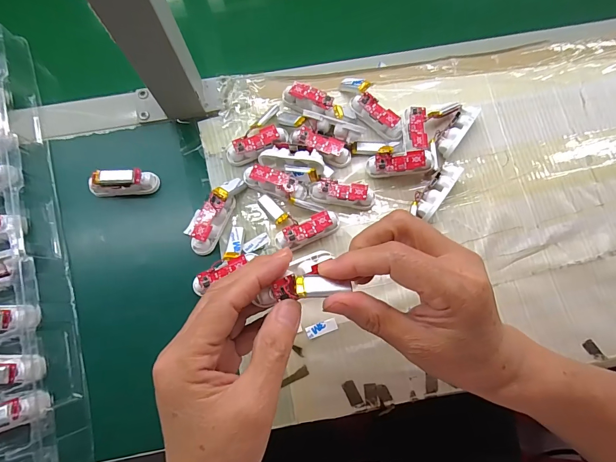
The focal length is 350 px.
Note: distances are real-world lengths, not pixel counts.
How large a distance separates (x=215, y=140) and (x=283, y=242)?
13.1 cm

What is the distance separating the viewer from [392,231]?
0.201m

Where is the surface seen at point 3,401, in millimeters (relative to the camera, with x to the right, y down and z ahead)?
(-237, 133, 270)

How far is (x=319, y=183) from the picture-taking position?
0.323 meters

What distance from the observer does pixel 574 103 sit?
0.363m

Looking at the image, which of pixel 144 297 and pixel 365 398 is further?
pixel 144 297

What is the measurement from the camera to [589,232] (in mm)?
327

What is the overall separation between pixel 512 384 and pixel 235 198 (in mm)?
262

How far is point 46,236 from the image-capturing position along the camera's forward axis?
1.044 ft

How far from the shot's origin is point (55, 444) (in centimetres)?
27.0

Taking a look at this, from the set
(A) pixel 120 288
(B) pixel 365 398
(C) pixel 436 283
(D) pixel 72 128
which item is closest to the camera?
(C) pixel 436 283

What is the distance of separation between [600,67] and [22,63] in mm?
614

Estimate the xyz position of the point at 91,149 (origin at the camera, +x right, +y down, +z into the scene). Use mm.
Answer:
(-221, -83, 353)

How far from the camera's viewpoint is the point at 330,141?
330 millimetres

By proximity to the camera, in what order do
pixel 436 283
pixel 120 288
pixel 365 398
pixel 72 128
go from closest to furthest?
pixel 436 283 → pixel 365 398 → pixel 120 288 → pixel 72 128

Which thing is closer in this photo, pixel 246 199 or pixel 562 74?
pixel 246 199

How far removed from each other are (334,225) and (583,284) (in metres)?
0.231

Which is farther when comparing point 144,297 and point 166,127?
point 166,127

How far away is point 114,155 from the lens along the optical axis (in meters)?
0.352

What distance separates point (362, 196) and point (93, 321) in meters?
0.264

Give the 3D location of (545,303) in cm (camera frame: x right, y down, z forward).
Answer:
(21.0, 6.4, 30.7)

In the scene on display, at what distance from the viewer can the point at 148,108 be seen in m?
0.357

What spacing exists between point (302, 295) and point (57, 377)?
0.232 meters
